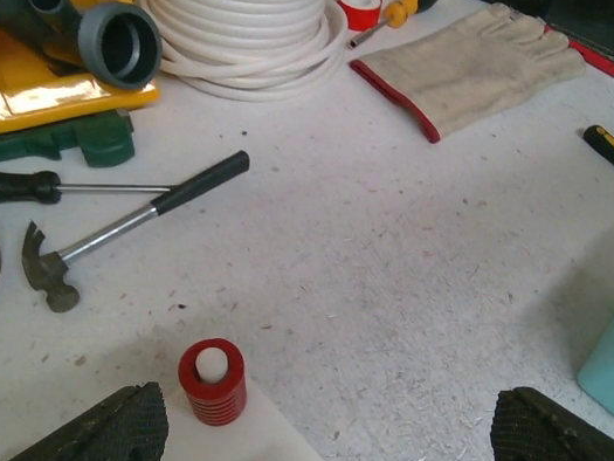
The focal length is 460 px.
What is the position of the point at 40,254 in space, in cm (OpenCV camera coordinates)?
(-17.7, 1.6, 30.9)

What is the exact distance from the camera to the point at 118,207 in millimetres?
339

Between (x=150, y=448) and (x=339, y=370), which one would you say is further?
(x=339, y=370)

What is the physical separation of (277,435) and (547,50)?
1.572ft

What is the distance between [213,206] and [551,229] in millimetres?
270

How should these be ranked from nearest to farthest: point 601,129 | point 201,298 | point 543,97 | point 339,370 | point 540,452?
point 540,452, point 339,370, point 201,298, point 601,129, point 543,97

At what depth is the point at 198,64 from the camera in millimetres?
420

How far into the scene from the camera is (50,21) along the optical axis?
0.34 metres

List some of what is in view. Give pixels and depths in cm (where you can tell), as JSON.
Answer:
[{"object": "glove", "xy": [476, 67], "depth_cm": 45.8}, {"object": "short red spring", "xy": [212, 383], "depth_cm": 20.0}, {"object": "grey pipe fitting", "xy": [119, 43], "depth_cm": 34.7}, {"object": "hammer", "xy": [114, 231], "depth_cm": 31.8}, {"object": "white cable coil", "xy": [242, 26]}]

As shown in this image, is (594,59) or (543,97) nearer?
(543,97)

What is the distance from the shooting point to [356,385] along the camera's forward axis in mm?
272

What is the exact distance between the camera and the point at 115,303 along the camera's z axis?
29.2cm

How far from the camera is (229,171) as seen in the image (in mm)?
349

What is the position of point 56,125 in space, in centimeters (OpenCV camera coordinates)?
(-18.7, -7.8, 35.3)

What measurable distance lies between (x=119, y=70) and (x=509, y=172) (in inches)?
12.87

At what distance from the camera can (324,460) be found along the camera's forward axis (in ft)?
0.80

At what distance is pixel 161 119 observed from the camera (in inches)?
15.65

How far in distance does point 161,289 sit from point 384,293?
0.15 m
